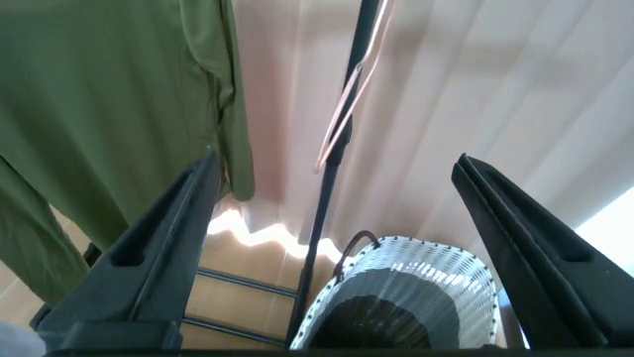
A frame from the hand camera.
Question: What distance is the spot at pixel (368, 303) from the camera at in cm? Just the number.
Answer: 90.8

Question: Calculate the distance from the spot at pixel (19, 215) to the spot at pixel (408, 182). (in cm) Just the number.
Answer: 82.1

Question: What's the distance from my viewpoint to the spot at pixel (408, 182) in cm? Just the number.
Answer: 88.6

